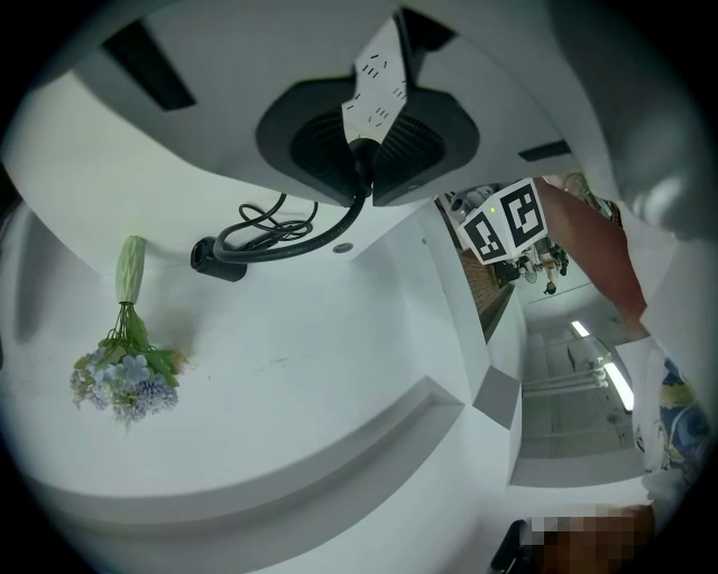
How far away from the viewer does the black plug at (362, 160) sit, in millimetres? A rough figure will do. 101 millimetres
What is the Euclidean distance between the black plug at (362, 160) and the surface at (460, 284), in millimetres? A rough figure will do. 882 millimetres
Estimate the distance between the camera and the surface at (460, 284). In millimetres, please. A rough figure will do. 805 millimetres
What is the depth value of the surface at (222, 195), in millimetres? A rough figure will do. 212 millimetres
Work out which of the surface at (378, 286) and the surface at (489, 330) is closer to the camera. the surface at (378, 286)
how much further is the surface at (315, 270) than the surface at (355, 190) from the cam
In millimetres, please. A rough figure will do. 460 millimetres
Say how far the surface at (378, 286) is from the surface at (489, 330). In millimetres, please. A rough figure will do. 1323 millimetres
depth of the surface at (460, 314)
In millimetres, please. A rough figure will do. 697 millimetres
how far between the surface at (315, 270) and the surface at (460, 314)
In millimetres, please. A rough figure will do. 646 millimetres
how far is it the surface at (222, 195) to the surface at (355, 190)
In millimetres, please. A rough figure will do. 262 millimetres
